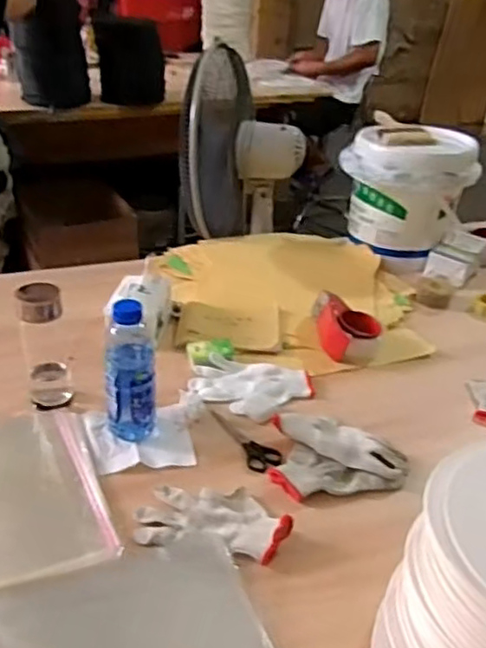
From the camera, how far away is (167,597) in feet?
2.133

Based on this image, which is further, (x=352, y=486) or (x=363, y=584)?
(x=352, y=486)

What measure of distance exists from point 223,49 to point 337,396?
85.3 cm

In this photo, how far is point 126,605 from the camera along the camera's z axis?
0.635 metres

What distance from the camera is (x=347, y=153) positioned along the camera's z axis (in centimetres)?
141.0

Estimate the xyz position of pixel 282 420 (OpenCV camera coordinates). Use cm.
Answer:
(5.6, 14.1, 90.2)

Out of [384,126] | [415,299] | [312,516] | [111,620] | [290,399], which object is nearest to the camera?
[111,620]

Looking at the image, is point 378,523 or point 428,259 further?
point 428,259

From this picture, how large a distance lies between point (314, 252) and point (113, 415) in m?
0.728

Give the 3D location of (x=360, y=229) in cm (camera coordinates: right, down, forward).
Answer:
(25.0, -19.5, 143.5)

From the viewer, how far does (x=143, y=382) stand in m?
0.848

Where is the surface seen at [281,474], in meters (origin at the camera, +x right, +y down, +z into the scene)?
(0.050, 0.203, 0.836)

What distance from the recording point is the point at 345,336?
1106 millimetres

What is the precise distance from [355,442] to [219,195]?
2.711 feet

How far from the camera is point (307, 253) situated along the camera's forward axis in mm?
1438

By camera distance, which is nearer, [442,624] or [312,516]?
[442,624]

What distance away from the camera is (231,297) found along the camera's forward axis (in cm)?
122.2

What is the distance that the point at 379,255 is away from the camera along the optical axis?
143.3cm

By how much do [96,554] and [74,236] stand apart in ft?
5.667

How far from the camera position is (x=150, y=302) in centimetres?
113.1

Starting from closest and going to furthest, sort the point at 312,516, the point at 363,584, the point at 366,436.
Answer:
1. the point at 363,584
2. the point at 312,516
3. the point at 366,436

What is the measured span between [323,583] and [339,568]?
3.1 centimetres

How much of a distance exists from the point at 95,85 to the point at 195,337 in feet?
5.738
